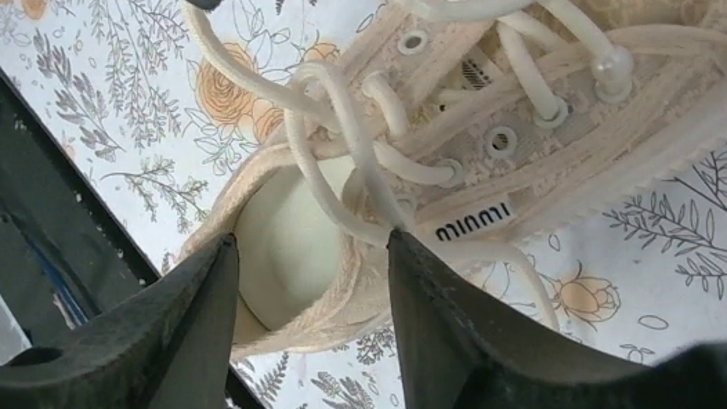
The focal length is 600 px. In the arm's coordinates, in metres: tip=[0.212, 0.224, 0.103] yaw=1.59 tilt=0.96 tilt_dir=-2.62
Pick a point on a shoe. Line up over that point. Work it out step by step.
Shoe: at (523, 96)
Going straight down, the gripper lands at: (353, 229)
Gap right in the image: about 0.041 m
Gap up in the image: about 0.036 m
Image right, in the arm's axes = (cos(yaw), sin(yaw)) = (cos(1.59), sin(1.59)) = (-0.019, 1.000)
Image up, in the arm's axes = (-sin(yaw), cos(yaw)) = (-1.000, -0.019)
Move = gap right * image right + gap up * image up = 0.041 * (-0.019, 1.000) + 0.036 * (-1.000, -0.019) = (-0.037, 0.040) m
New position = tip + move = (0.212, 0.224) + (-0.037, 0.040) = (0.175, 0.264) m
Length of the move = sqrt((-0.037)^2 + 0.040^2) = 0.054 m
Lined up before the move (within 0.02 m)? 0.054 >= 0.02, so no
